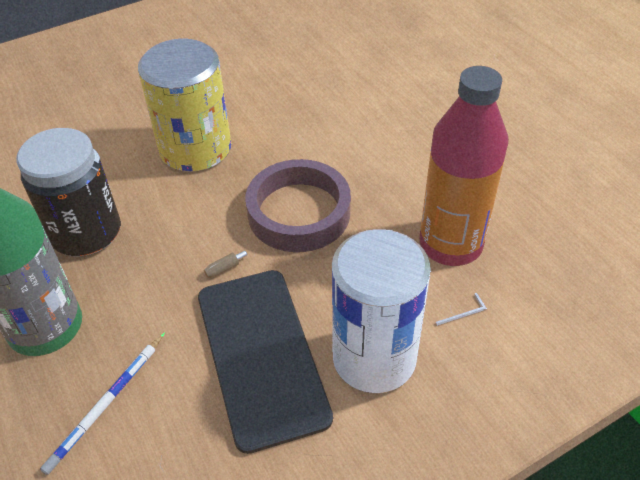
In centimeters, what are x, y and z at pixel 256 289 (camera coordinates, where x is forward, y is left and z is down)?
(60.9, 5.4, 4.2)

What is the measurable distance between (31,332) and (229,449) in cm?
17.9

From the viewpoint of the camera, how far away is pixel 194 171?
0.711 metres

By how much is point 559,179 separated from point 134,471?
1.535 feet

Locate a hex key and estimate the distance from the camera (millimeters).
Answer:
[466,313], 595 millimeters

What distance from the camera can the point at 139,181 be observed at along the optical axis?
70.9 cm

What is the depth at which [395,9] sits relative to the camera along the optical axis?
903 millimetres

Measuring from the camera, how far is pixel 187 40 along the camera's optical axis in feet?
2.213

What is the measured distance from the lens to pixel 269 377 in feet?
1.815

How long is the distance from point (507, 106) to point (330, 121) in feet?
0.630

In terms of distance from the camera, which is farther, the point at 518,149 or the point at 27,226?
the point at 518,149

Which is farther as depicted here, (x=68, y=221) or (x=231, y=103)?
(x=231, y=103)

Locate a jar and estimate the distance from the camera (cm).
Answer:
(69, 191), 58.4 cm

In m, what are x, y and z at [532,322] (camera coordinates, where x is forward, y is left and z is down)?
(0.592, -0.175, 0.068)

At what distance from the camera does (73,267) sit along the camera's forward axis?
0.639 m

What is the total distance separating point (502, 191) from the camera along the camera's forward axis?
0.691m

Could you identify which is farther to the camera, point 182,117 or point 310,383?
point 182,117

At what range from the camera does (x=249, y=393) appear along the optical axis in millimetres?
545

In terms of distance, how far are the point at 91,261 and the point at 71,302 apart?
73 mm
